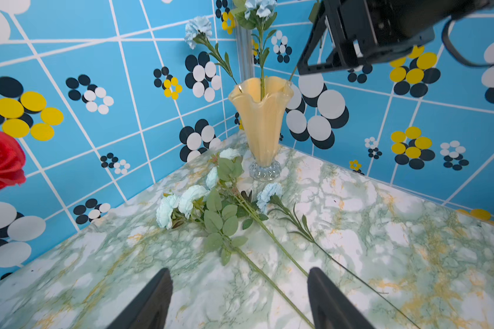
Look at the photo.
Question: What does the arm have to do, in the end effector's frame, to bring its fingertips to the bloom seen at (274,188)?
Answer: 8.9 cm right; 15.8 cm down; 31.8 cm forward

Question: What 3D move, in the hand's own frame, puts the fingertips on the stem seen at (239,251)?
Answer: 0.7 cm right; 22.3 cm down; 21.0 cm forward

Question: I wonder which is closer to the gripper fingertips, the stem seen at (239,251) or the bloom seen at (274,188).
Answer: The stem

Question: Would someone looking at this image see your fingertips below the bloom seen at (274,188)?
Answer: Yes

